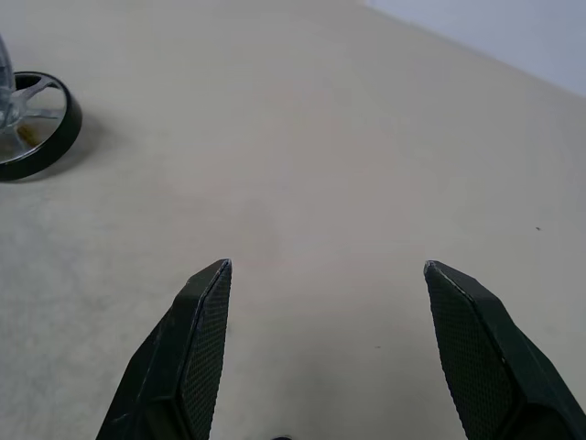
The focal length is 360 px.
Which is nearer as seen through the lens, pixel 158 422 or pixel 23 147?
pixel 158 422

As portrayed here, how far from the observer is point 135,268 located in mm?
190

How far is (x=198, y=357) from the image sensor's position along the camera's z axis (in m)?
0.072

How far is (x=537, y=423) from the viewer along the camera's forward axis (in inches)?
2.40

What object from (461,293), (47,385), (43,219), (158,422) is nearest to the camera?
(158,422)

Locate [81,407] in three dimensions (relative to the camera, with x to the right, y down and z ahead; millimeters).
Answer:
(-84, 76, 144)

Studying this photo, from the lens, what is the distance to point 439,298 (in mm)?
95

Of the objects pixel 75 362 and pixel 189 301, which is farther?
pixel 75 362

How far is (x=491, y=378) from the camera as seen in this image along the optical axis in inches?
2.71

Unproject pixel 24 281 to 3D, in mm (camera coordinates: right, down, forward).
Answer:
(-131, 31, 176)

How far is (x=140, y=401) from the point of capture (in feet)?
0.197

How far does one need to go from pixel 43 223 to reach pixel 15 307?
0.176 feet

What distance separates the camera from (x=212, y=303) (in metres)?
0.084

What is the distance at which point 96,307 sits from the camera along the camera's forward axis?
0.568 feet

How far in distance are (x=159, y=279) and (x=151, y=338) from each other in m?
0.122

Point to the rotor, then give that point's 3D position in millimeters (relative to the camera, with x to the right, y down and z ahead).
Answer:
[28,111], at (-162, -68, 221)

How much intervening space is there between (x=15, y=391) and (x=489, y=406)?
171mm

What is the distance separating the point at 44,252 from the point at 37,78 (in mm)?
121
